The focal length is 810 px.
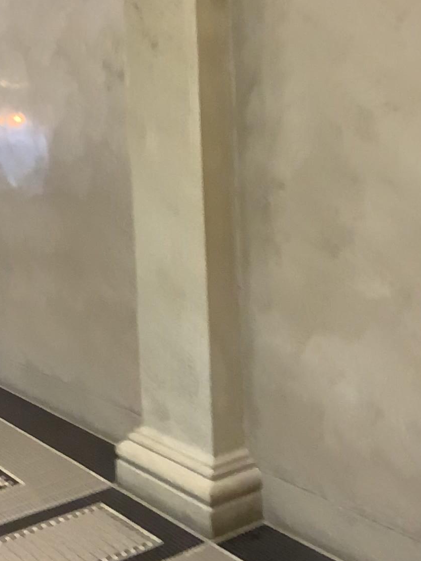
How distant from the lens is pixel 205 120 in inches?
124

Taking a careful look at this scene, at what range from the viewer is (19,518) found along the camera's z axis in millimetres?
3554

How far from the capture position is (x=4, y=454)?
429 cm

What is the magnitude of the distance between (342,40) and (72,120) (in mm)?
1974

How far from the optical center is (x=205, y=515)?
11.0 ft

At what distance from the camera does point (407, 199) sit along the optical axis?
2.61 metres

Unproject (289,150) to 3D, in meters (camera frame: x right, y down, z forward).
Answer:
(0.30, -0.49, 3.02)

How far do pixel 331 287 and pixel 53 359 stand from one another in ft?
7.91

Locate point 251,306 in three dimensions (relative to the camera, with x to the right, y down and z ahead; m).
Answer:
(0.17, 0.11, 3.34)

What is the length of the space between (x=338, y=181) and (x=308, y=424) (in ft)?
3.12

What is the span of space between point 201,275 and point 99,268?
3.85 feet

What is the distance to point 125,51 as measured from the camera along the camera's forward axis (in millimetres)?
3502

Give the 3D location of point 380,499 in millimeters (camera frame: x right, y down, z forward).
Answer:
(599, 771, 2898)

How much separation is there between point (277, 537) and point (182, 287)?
1.07 meters

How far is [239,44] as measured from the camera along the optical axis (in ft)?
10.4

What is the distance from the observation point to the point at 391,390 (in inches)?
109

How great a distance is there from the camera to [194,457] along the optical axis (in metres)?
3.43
